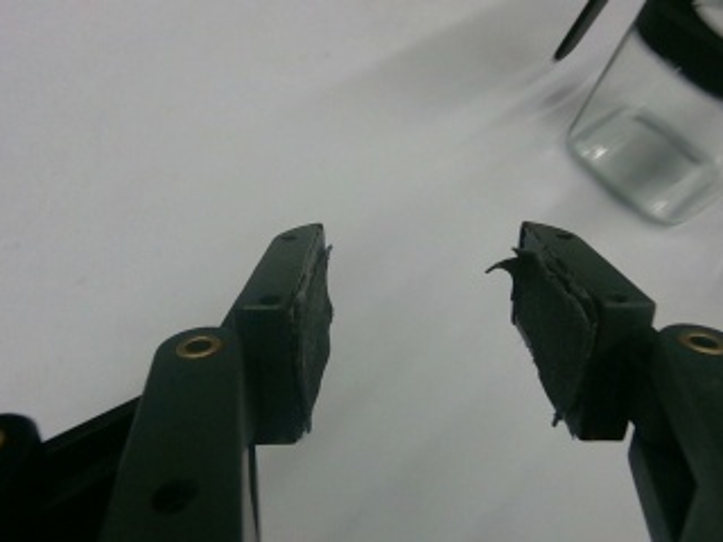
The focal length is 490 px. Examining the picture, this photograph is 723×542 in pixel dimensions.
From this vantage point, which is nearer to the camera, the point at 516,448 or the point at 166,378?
the point at 166,378

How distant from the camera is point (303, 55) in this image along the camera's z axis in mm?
266

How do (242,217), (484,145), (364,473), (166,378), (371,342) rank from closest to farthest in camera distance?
1. (166,378)
2. (364,473)
3. (371,342)
4. (242,217)
5. (484,145)

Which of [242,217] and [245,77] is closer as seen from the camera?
[242,217]

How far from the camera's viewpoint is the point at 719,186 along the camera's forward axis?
21.2 cm

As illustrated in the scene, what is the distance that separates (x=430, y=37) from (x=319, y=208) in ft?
0.456

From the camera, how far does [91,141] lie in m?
0.227

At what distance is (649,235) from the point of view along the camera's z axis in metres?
0.226

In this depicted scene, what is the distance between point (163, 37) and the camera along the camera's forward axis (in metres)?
0.264

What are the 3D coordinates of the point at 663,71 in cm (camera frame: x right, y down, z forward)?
(11.8, -7.9, 18.5)

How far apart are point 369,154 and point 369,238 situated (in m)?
0.047

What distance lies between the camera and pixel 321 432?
0.172 m

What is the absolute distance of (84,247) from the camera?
20.0 cm

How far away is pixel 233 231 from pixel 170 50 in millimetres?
119

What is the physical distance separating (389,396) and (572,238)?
103mm

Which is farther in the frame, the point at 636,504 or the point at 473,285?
the point at 473,285

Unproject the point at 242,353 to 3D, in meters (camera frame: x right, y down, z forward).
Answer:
(-0.018, 0.013, 0.078)

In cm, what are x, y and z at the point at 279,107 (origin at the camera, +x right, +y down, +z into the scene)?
(-4.1, -8.1, 24.6)

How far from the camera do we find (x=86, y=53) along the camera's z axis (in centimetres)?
25.4

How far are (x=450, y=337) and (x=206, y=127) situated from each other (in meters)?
0.150

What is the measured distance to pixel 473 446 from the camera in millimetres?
173

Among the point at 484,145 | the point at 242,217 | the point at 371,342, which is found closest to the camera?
the point at 371,342

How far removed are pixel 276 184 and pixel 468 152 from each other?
0.096 m
